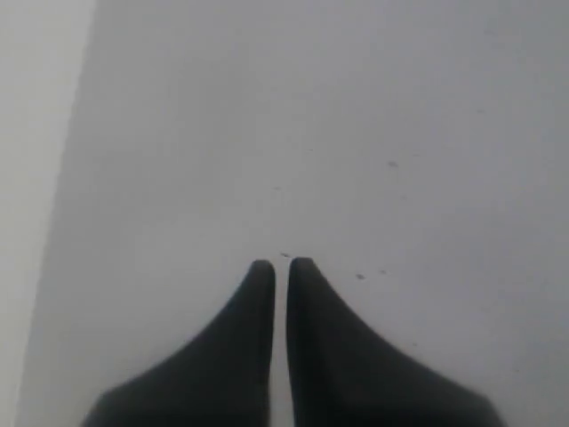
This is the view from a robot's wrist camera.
(1) Could you check if the surface at (317,192) is closer to the camera than 0.28 metres? (yes/no)
Solution: no
(2) How far does the surface at (337,88) lie from the point of view of this shot?
Solution: 0.483 metres
(3) Looking at this photo, what's the depth of the surface at (344,204)?
Solution: 0.468 metres
(4) Depth of the surface at (417,323) from the viewer?
Solution: 0.450 metres
